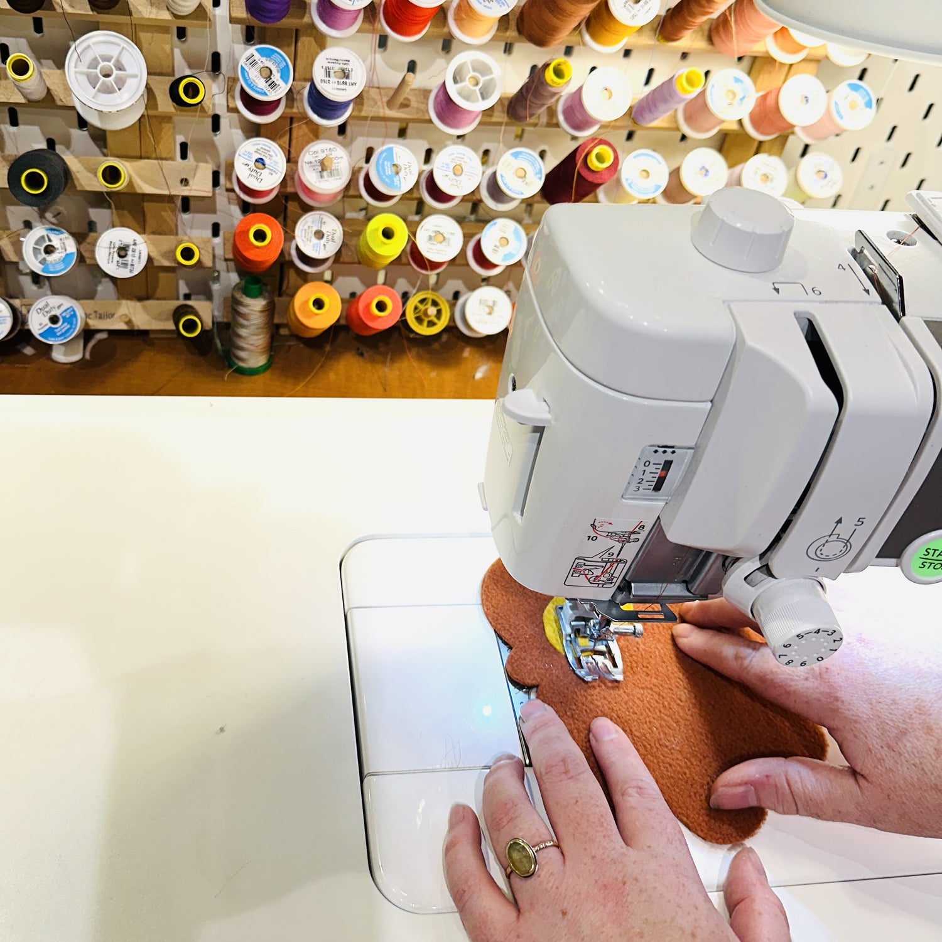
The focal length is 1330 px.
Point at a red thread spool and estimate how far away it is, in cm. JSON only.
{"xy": [581, 171], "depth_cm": 78.2}
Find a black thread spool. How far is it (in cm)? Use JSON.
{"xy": [37, 177], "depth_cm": 72.7}
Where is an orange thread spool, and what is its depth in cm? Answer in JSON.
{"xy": [314, 309], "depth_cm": 82.3}
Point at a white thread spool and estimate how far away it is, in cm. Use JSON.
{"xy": [107, 79], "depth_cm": 69.4}
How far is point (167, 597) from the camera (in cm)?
55.8
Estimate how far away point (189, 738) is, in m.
0.521
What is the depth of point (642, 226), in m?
0.474
